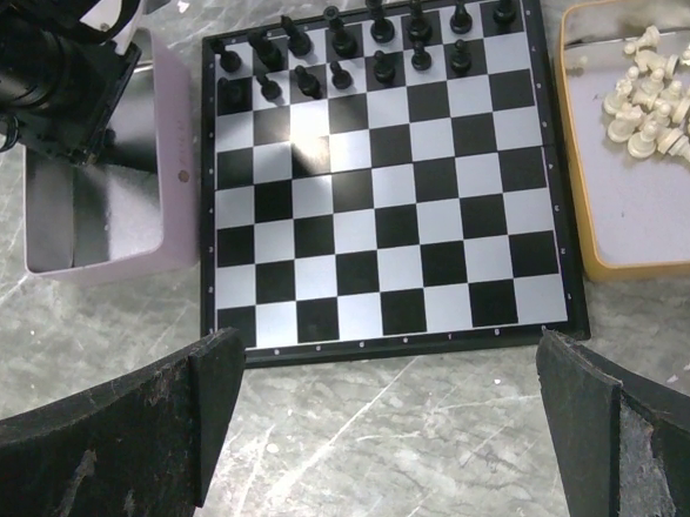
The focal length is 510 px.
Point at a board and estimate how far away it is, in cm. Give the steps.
Location: (390, 249)
Endpoints: (203, 195), (561, 165)
Apparent size = √((561 − 203)² + (195 − 165)²) = 359 px
Actual size ≈ 27.7 cm
Distance from the camera = focal length × actual size ÷ apparent size = 510 × 27.7 ÷ 359 = 39.4 cm
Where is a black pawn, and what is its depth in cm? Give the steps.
Location: (301, 45)
Endpoints: (280, 25), (308, 53)
Apparent size = √((308 − 280)² + (53 − 25)²) = 40 px
Actual size ≈ 3.0 cm
Distance from the camera = focal length × actual size ÷ apparent size = 510 × 3.0 ÷ 40 = 38.2 cm
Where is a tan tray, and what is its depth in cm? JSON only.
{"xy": [675, 217], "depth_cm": 36.2}
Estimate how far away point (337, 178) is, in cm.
39.0
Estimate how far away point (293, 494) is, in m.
0.367
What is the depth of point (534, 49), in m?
0.387
